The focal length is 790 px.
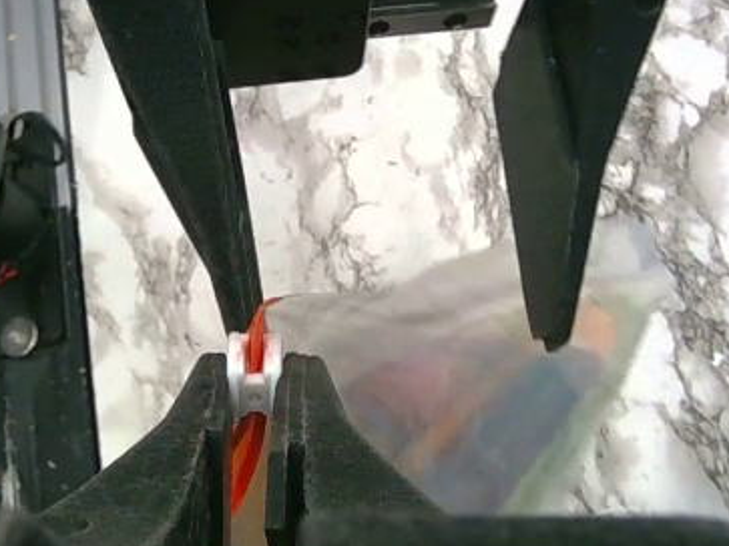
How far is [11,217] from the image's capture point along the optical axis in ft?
1.758

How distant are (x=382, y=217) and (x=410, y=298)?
63 mm

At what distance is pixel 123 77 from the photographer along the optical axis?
0.140 metres

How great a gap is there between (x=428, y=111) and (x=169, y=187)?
43.5 cm

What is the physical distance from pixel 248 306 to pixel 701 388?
0.392 metres

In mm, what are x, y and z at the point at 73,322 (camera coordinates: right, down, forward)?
(-212, 36, 560)

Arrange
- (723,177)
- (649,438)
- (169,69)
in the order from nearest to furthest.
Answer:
(169,69) < (649,438) < (723,177)

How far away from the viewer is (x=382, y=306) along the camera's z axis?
1.728 ft

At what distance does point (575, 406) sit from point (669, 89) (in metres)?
0.225

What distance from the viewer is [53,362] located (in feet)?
1.816

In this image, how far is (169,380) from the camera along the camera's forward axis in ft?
1.763

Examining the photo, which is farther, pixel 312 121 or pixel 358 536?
pixel 312 121

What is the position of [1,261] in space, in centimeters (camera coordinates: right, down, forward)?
(-27.1, -0.8, 56.7)

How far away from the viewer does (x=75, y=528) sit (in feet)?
0.227

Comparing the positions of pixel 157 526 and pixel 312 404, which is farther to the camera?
pixel 312 404

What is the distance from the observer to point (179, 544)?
0.204ft

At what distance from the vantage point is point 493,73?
22.52 inches

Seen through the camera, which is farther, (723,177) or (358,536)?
(723,177)

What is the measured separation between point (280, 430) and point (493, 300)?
434 millimetres

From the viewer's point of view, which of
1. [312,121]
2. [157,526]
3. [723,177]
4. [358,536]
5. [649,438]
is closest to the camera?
[358,536]

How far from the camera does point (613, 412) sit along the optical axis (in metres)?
0.485

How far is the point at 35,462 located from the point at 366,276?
0.864 feet

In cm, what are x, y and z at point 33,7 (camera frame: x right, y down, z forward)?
(-29.2, -23.5, 67.1)
